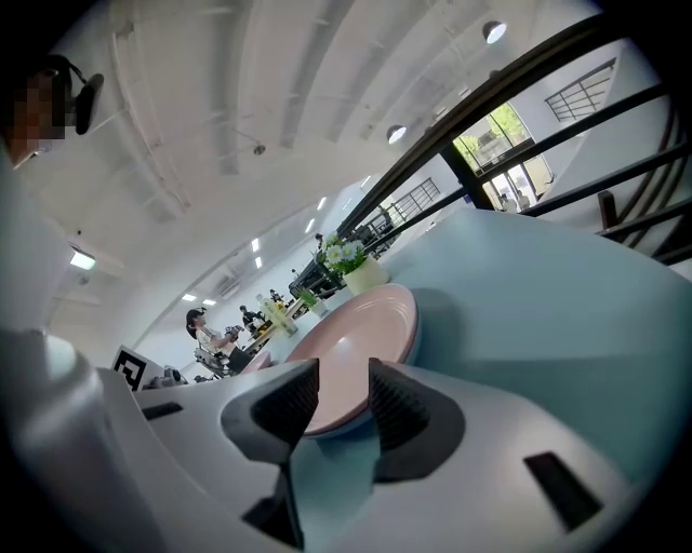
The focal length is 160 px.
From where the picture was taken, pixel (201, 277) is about 2.2 meters away.
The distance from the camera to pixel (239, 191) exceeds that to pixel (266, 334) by 0.7 meters.
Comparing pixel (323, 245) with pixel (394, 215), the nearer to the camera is pixel (323, 245).
